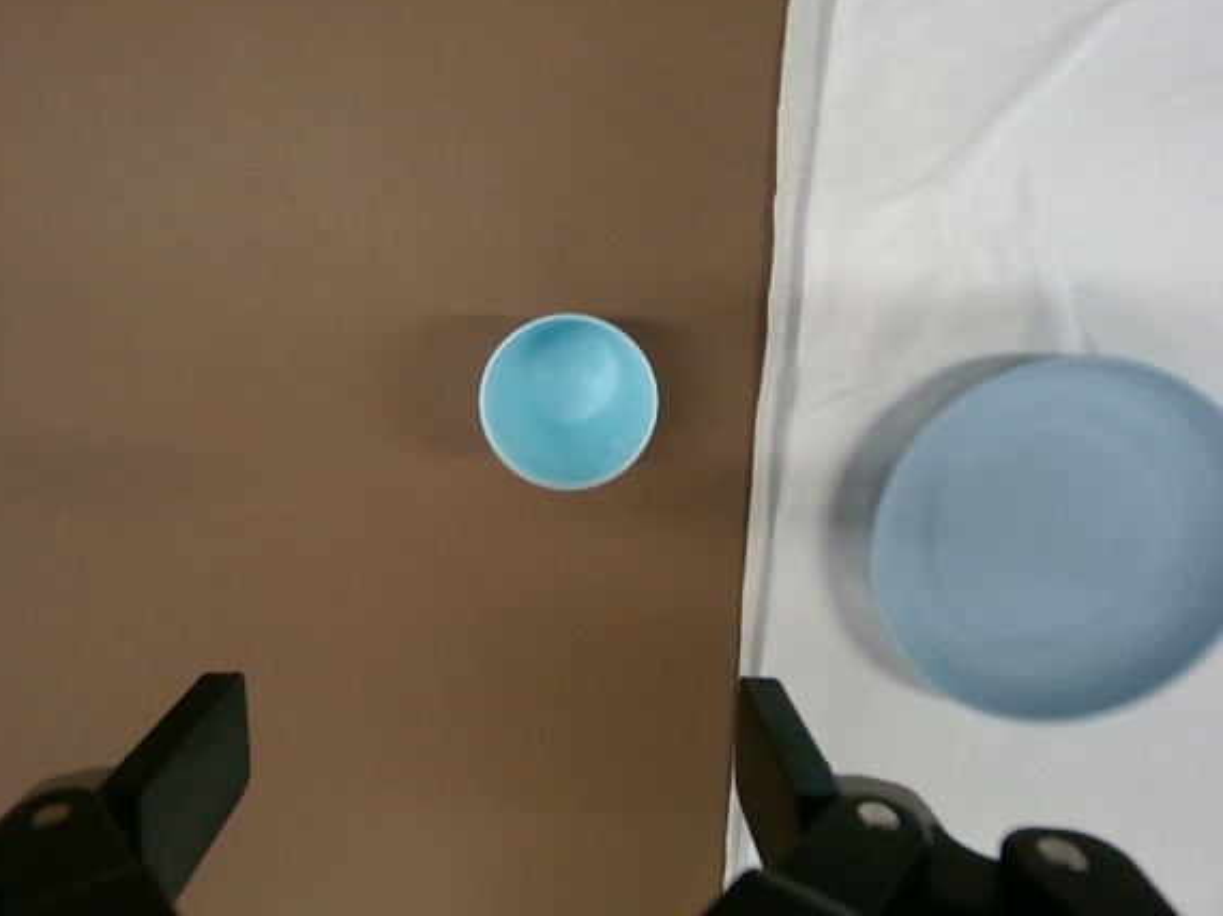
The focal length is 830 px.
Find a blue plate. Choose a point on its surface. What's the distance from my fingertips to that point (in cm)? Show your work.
Where the fingertips would meet: pixel (490, 724), depth ≈ 16.4 cm
Blue plate: pixel (1048, 541), depth ≈ 44.2 cm
Forward = object depth − fingertip depth = 44.2 − 16.4 = 27.8 cm
Right of the fingertips ≈ 28.1 cm
Down from the fingertips ≈ 0.8 cm
Straight-line distance = √(forward² + right² + down²) = √(27.8² + 28.1² + 0.8²) = 39.5 cm
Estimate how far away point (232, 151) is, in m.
0.420
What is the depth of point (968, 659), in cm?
45.0
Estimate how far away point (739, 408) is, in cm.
43.9
